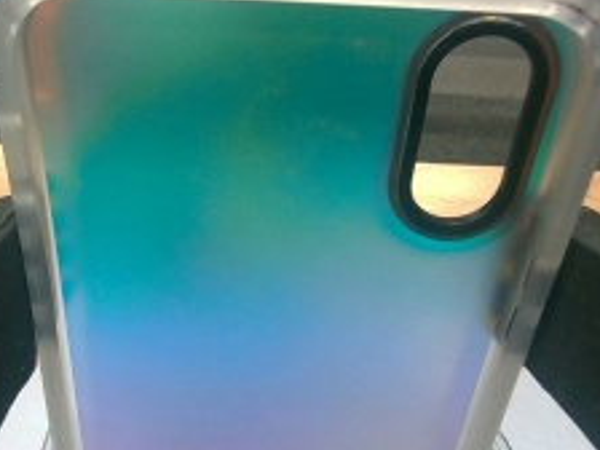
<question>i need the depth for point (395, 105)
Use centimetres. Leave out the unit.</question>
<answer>7.7</answer>
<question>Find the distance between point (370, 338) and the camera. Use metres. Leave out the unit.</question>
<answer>0.092</answer>
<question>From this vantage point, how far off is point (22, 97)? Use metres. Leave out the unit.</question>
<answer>0.072</answer>
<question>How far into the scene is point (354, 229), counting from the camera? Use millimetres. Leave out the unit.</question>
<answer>84</answer>
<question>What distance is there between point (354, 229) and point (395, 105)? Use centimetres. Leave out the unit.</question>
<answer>1.8</answer>
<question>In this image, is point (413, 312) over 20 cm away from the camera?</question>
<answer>No.</answer>
